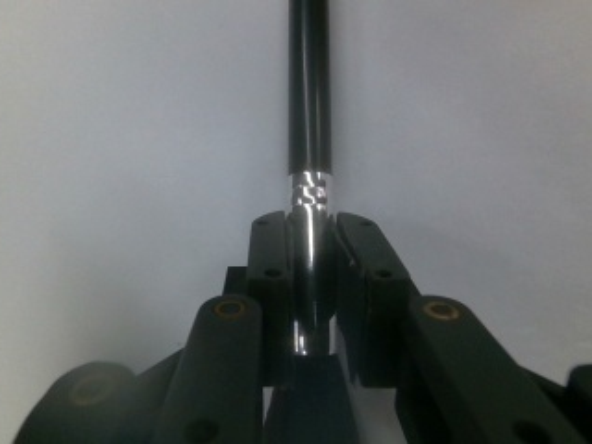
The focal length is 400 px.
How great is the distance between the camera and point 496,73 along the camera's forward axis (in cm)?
11.7

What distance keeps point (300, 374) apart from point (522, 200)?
0.248ft

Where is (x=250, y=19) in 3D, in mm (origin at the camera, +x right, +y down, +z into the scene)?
(-15, -66, 130)

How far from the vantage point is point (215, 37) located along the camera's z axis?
130 millimetres

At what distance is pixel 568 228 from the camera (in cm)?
10.8

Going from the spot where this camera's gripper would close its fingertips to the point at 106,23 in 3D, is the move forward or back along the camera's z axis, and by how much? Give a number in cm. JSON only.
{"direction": "forward", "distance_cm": 2.5}

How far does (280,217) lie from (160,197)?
4.9cm

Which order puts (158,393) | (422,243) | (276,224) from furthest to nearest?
(422,243)
(276,224)
(158,393)

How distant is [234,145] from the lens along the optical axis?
0.124 m

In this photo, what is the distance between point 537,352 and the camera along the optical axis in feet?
0.344

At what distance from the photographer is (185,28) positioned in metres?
0.133

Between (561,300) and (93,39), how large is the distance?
0.544 ft

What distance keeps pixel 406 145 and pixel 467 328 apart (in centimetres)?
6.5

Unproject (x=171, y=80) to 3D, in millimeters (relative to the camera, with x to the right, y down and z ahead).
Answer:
(-41, -47, 130)

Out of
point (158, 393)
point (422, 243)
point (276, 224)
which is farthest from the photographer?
point (422, 243)

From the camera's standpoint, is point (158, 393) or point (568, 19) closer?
point (158, 393)

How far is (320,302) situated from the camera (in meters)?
0.089

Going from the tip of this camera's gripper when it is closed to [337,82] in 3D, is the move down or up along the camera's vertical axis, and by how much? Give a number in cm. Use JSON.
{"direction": "up", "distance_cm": 4.9}

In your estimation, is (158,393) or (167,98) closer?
(158,393)

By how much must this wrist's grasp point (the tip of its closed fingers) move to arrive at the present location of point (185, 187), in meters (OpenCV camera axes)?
(-0.037, -0.017, 0.012)

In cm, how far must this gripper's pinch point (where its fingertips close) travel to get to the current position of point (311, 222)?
2.4

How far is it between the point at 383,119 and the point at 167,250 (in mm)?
76

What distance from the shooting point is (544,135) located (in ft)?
0.369

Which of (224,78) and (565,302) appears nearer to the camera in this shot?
(565,302)

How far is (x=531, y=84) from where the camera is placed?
0.377 ft

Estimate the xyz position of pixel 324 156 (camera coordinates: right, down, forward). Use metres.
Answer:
(0.007, -0.015, 0.095)

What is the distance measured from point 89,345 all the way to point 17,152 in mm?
72
